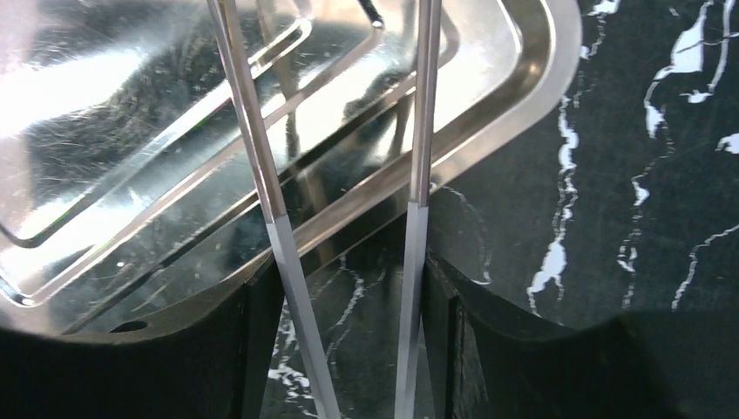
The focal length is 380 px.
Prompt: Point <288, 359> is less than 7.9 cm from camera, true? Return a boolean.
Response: False

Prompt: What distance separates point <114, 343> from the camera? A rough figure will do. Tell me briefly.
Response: Roughly 5 cm.

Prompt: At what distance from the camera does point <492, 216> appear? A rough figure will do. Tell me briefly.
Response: I'd say 18 cm.

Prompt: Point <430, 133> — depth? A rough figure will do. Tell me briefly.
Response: That's 16 cm.

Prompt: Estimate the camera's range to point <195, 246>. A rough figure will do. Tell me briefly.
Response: Estimated at 18 cm.

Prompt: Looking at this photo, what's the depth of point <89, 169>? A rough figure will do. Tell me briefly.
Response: Close to 17 cm.

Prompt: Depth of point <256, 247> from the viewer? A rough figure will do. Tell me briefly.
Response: Estimated at 18 cm.

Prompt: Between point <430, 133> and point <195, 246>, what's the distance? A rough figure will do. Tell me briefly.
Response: It's about 12 cm.

